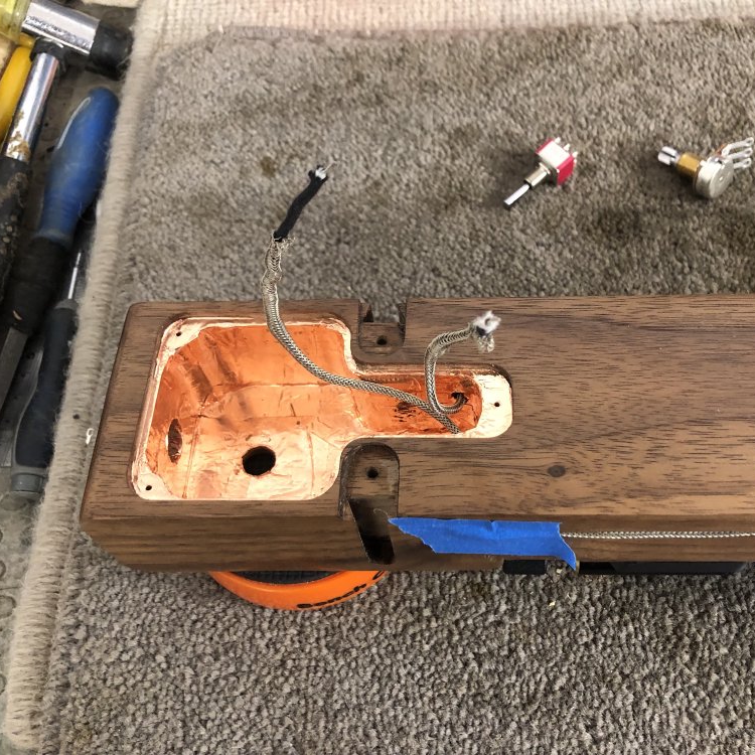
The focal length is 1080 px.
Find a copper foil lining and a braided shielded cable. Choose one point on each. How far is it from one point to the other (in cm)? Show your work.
Copper foil lining: at (280, 411), depth: about 36.3 cm
Braided shielded cable: at (355, 383), depth: about 32.1 cm
Offset across the image: about 3.0 cm
Depth offset = 36.3 - 32.1 = 4.2 cm
Total distance = sqrt(offset across the image^2 + depth offset^2) = sqrt(3.0^2 + 4.2^2) = 5.2 cm
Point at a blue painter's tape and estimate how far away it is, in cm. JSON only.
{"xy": [488, 537], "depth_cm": 31.3}
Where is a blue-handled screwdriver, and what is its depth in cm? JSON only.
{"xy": [43, 259], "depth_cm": 43.3}
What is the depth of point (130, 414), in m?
0.318
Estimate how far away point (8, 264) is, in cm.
43.8
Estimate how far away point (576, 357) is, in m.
0.329
